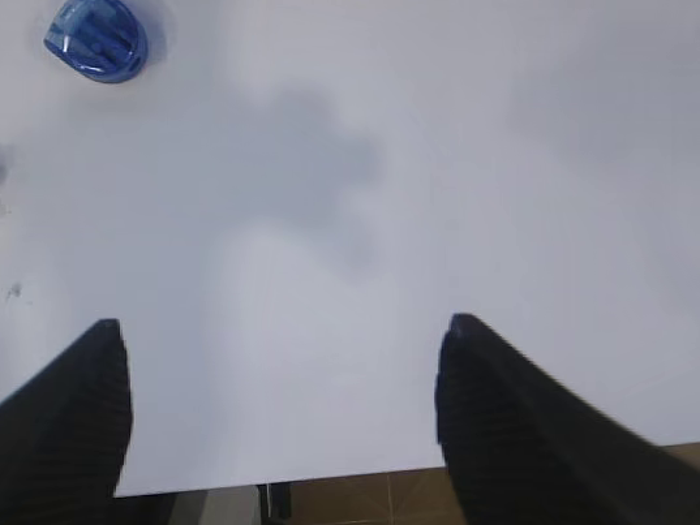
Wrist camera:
**Question:** Let me know whether the blue pencil sharpener exceeds 78 mm in width. Write 1 for yes and 0 for no.
**Answer:** 0

**Question:** In this picture, how far from the camera is the blue pencil sharpener, in mm? Leave out the unit.
**Answer:** 280

